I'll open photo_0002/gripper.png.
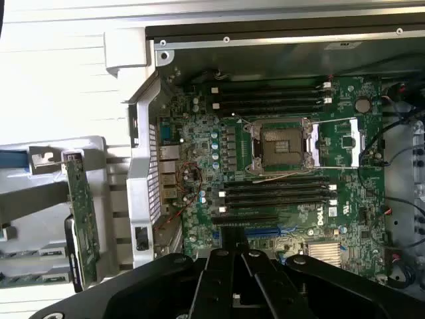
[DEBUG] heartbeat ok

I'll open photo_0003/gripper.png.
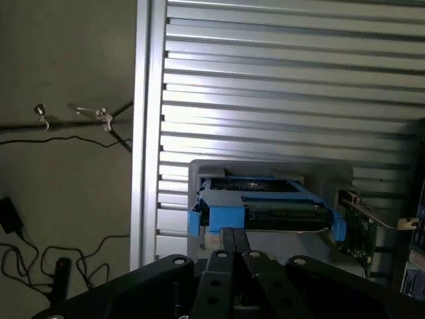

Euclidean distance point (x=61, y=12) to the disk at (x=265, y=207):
1404 millimeters
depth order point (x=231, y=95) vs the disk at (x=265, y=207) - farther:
point (x=231, y=95)
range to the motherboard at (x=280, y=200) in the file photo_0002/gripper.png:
362 millimeters
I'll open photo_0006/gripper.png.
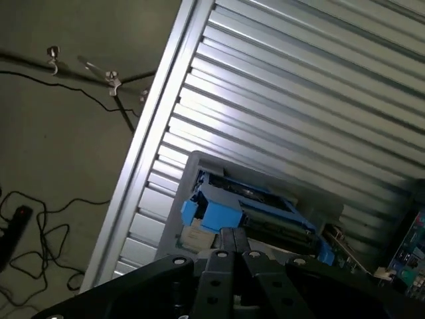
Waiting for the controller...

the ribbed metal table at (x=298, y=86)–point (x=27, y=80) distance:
1346 millimeters
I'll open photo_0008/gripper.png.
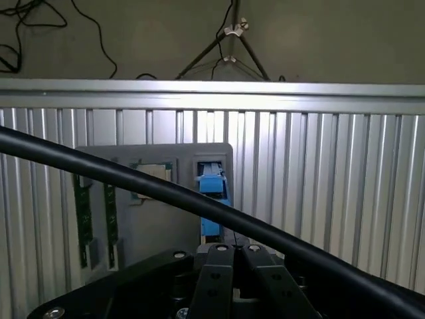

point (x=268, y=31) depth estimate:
1161 millimeters
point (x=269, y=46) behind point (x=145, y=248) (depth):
818 millimeters
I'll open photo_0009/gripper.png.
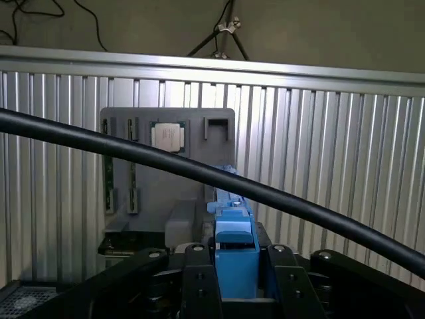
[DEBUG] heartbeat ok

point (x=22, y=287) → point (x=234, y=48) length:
1105 millimeters
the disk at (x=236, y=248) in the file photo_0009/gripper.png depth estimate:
118 millimeters
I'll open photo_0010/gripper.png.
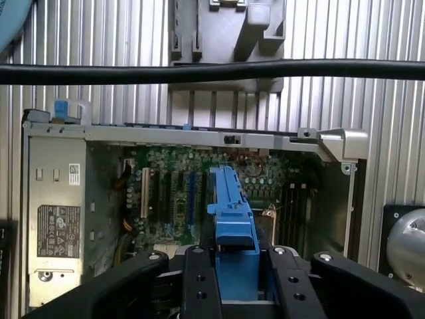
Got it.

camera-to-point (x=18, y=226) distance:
480 millimeters
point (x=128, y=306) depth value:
91 millimeters
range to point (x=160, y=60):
464 millimeters
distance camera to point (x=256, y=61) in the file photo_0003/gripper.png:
329 millimeters
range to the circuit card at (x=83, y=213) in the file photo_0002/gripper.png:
322 millimeters
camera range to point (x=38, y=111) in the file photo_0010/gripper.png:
319 millimeters
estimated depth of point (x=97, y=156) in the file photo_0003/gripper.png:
1248 millimeters
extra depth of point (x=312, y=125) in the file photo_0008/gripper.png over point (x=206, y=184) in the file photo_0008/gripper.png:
157 millimeters
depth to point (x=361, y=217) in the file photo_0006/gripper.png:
354 millimeters
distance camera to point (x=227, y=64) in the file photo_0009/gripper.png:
405 millimeters
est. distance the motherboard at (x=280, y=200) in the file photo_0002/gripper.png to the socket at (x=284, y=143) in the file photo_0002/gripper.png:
79 millimeters
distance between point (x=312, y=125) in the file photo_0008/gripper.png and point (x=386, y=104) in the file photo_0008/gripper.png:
98 millimeters
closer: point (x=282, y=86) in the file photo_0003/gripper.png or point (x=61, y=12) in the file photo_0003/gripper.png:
point (x=282, y=86) in the file photo_0003/gripper.png
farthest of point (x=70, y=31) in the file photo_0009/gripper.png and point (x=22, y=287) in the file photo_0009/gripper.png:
point (x=70, y=31) in the file photo_0009/gripper.png
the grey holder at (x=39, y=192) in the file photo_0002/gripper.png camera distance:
316 millimeters
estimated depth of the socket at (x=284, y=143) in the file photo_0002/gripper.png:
360 millimeters
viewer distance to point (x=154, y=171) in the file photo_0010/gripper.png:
455 millimeters
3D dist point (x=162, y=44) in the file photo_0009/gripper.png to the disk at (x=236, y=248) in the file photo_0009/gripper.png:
1276 millimeters
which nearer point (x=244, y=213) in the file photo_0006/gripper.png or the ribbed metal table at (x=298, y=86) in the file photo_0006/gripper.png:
point (x=244, y=213) in the file photo_0006/gripper.png
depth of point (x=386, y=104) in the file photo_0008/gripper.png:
331 millimeters
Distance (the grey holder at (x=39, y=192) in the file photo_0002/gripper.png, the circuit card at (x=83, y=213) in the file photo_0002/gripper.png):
58 millimeters
